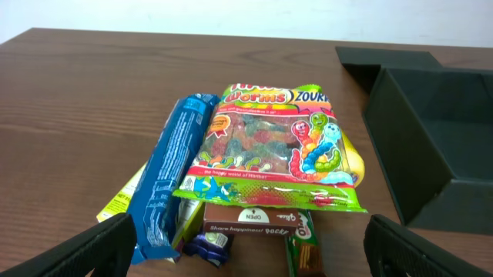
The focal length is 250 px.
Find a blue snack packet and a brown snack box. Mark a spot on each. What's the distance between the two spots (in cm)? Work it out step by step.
Blue snack packet: at (152, 208), depth ≈ 18.2 cm
Brown snack box: at (228, 219), depth ≈ 19.1 cm
Offset across the image ≈ 5.6 cm
Depth offset = 19.1 − 18.2 = 0.9 cm
Straight-line distance = √(offset across the image² + depth offset²) = √(5.6² + 0.9²) = 5.7 cm
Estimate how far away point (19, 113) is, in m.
0.36
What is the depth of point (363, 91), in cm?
41.9
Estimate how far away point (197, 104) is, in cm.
27.0
